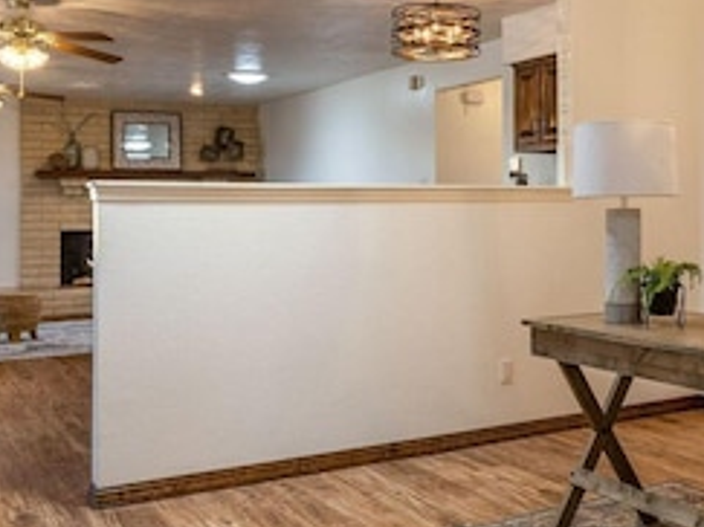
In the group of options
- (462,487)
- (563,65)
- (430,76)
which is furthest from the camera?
(430,76)

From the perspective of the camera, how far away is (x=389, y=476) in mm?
4053

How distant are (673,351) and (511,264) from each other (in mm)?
2158

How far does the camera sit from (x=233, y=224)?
4.06 metres

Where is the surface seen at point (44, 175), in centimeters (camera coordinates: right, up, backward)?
(-321, 96, -1059)

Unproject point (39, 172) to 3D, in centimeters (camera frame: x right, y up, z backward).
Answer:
(-326, 99, -1058)

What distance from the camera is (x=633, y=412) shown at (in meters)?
4.83

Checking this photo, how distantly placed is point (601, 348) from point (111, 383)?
2036mm

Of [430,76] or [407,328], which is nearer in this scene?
[407,328]

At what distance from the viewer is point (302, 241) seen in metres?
4.20

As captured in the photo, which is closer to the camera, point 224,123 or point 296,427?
point 296,427

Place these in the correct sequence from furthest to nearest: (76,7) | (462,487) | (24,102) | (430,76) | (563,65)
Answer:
(24,102)
(430,76)
(76,7)
(563,65)
(462,487)

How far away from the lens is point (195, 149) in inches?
456

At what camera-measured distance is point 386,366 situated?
4.36m

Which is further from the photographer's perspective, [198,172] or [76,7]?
[198,172]

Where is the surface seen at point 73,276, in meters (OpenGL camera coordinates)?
(-2.98, -0.13, -10.86)

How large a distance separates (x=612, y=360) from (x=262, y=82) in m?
7.35

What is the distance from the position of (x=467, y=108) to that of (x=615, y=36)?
328cm

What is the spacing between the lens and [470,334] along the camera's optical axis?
452cm

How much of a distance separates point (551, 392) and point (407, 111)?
410 cm

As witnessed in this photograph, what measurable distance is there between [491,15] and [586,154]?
3545 mm

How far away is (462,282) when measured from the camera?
4495 millimetres

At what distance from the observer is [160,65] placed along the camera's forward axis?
335 inches
